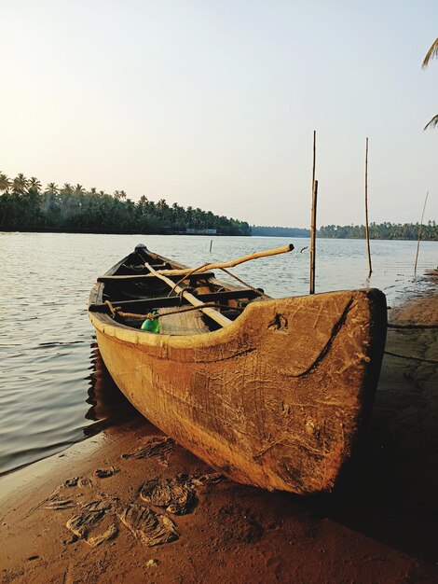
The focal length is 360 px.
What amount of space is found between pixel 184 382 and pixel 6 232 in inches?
2825

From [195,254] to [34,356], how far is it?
33469 mm

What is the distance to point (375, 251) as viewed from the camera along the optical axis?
175ft

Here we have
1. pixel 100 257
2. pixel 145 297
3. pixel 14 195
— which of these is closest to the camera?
pixel 145 297

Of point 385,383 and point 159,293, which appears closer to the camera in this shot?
point 385,383

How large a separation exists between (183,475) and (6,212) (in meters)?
71.8

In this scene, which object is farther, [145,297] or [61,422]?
[145,297]

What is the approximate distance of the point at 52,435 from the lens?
319 centimetres

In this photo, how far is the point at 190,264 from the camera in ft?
86.9

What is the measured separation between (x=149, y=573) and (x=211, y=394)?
2.76 ft

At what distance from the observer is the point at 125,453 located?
272 centimetres

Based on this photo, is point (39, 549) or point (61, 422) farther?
point (61, 422)

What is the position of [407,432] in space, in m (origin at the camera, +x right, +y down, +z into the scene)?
(1.47, 1.09, 2.76)

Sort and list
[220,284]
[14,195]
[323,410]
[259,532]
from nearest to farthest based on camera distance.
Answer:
[323,410] → [259,532] → [220,284] → [14,195]

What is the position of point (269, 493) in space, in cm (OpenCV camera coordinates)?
(31, 121, 214)

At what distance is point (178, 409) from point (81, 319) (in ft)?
20.5

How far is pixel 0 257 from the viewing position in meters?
22.8

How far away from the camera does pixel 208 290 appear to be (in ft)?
20.8

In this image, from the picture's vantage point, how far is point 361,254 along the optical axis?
4647 cm

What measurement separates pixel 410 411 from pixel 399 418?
0.63 ft

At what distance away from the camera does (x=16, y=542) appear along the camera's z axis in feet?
6.08

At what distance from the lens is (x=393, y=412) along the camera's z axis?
10.2ft

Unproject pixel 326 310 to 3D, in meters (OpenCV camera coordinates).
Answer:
(0.44, 0.07, 1.46)
